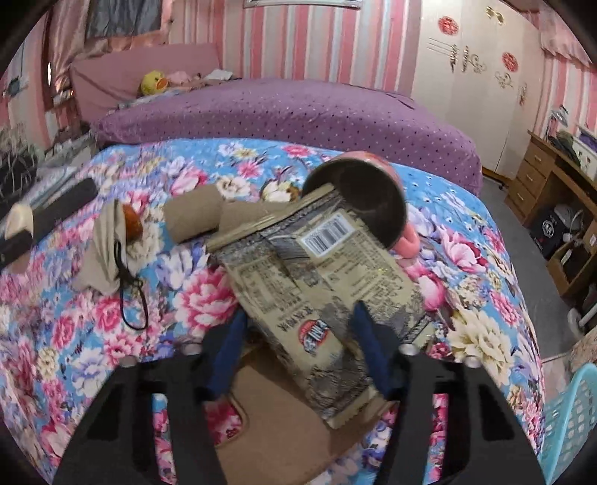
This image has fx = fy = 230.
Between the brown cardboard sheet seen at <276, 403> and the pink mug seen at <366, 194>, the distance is 5 in.
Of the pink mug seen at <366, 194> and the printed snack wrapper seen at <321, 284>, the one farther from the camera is the pink mug.
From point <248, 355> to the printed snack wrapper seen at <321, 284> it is 2 in.
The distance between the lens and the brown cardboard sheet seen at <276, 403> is 4 in.
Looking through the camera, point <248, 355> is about 5 in away.
